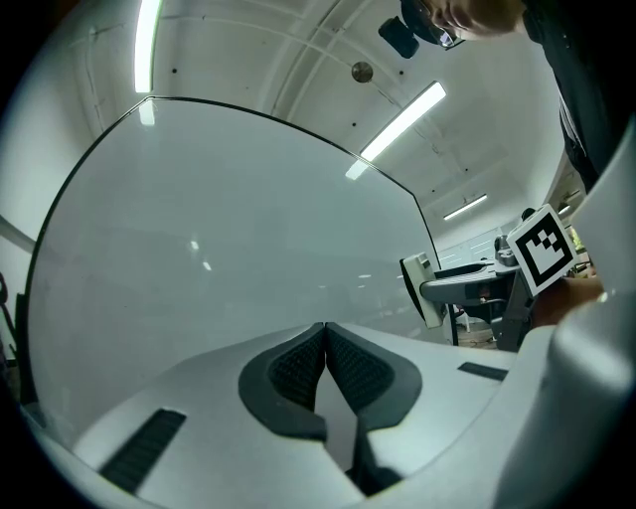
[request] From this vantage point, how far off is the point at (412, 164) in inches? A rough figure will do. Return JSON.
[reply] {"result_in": 92}
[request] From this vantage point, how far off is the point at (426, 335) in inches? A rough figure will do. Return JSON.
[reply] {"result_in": 15}
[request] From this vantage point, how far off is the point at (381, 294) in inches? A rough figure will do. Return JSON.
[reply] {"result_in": 13}
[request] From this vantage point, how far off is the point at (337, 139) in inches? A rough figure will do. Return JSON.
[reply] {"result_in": 84}
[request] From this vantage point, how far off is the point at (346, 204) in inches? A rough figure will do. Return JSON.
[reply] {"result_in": 15}
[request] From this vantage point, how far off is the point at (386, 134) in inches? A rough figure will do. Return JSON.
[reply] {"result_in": 55}
